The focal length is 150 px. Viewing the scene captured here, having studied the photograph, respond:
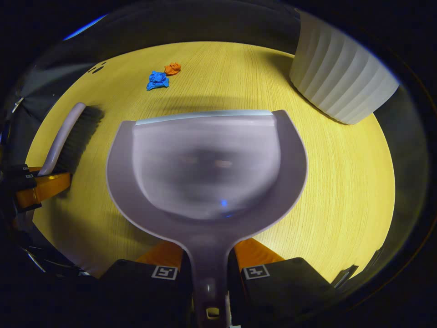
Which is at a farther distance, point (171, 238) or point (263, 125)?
point (263, 125)

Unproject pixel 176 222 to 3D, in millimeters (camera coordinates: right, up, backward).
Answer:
(-41, -64, -127)

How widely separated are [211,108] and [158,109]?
0.078m

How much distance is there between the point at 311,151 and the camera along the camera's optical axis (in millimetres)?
163

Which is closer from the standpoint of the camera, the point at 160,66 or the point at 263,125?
the point at 263,125

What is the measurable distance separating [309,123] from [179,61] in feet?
0.995

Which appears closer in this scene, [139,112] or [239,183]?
[239,183]

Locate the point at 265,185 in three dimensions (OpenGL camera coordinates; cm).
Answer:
(5.0, -2.4, -14.5)

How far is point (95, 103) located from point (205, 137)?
27.0 cm

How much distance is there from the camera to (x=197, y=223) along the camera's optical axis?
0.129 meters

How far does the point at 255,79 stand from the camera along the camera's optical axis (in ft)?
0.706

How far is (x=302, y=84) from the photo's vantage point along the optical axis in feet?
0.592

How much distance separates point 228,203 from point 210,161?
0.173 ft

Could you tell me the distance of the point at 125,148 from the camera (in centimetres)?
14.6

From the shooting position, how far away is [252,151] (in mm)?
156

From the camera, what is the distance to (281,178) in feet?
0.461

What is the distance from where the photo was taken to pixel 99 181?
0.482 ft
